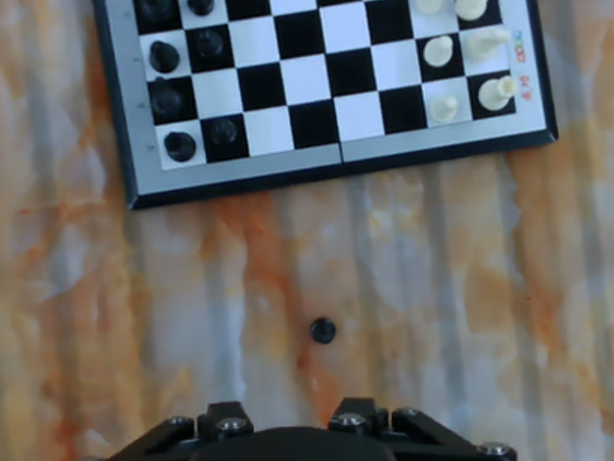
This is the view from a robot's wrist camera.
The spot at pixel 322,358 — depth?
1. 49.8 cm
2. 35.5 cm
2.
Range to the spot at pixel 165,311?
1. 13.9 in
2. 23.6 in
1.
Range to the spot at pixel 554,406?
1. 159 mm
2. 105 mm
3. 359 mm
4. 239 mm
3.
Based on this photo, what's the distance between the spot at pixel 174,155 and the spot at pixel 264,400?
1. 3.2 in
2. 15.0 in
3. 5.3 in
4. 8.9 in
3.
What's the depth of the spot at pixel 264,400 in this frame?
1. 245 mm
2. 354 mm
2.
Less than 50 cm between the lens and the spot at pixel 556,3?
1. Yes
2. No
1.
